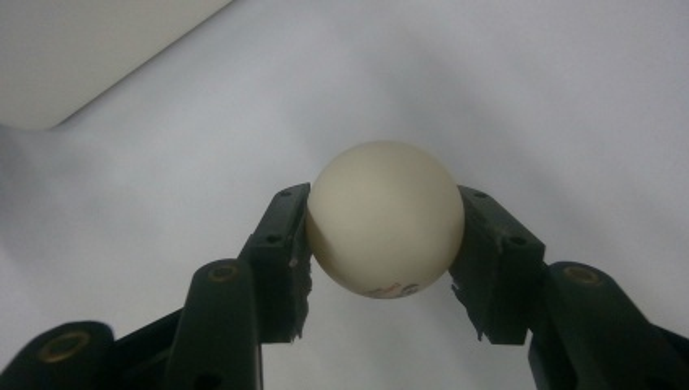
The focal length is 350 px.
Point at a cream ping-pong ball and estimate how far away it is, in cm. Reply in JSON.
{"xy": [385, 220], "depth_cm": 7.8}
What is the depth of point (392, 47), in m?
0.207
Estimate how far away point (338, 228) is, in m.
0.083
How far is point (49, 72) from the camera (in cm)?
17.0
